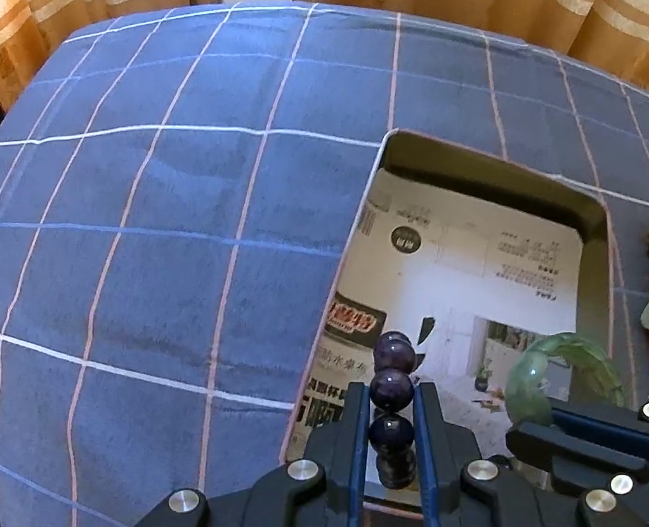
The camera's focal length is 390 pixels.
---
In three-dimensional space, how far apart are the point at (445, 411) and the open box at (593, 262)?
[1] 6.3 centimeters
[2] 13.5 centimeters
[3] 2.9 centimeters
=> 2
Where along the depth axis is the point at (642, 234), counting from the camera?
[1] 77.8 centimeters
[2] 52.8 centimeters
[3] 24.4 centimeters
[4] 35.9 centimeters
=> 3
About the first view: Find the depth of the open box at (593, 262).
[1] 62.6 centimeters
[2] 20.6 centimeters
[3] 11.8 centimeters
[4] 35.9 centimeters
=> 2
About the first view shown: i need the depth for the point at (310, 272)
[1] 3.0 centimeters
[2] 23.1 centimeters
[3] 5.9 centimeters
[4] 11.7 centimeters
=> 2
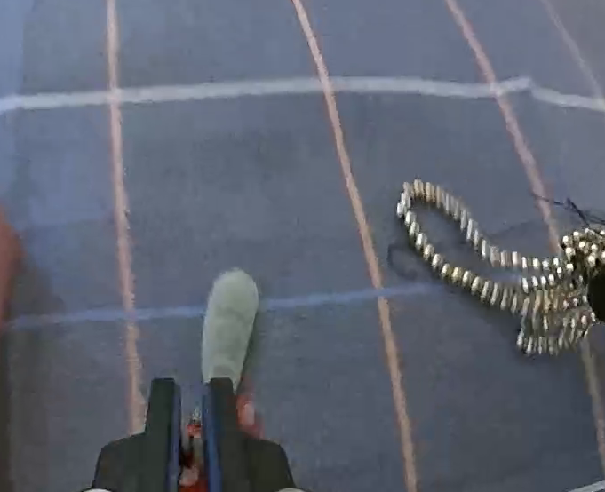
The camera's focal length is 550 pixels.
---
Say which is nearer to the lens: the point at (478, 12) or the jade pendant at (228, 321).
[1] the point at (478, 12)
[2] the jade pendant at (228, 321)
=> 2
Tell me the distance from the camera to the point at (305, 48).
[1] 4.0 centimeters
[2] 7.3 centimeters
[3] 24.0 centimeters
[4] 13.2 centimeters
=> 3
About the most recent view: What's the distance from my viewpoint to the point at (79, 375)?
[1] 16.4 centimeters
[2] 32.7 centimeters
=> 1
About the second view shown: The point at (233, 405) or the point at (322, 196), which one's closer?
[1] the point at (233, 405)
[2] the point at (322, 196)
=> 1
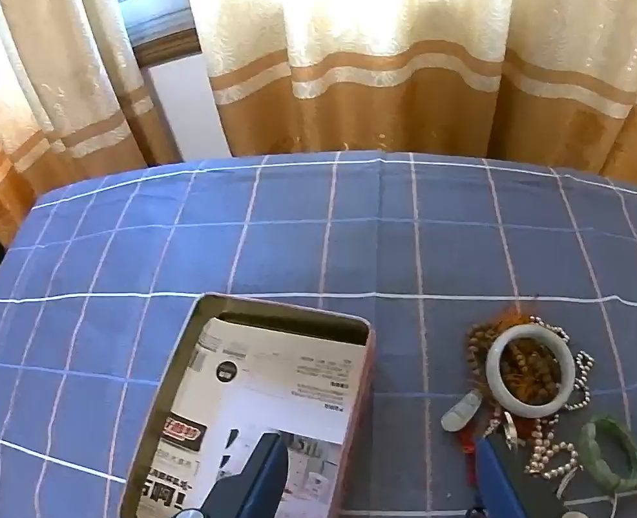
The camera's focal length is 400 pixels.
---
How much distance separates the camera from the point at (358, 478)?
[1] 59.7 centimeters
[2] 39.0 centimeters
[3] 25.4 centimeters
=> 3
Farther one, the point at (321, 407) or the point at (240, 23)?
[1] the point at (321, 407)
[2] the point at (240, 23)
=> 2
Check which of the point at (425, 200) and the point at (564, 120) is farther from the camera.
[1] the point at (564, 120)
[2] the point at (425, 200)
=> 1
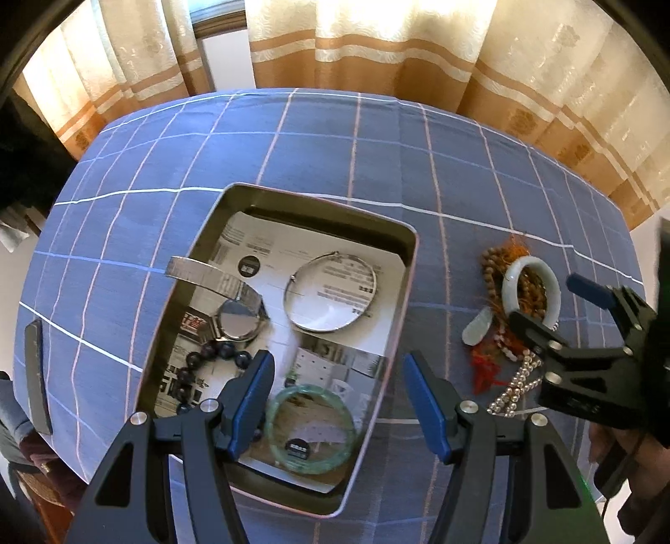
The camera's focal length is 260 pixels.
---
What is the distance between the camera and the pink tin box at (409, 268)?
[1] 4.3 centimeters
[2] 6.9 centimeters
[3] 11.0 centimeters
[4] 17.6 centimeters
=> 4
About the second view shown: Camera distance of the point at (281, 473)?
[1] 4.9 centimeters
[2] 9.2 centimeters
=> 2
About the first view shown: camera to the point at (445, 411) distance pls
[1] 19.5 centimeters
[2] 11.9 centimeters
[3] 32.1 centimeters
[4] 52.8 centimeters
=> 1
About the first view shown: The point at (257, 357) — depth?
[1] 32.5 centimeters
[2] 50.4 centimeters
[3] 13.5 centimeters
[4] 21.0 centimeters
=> 4
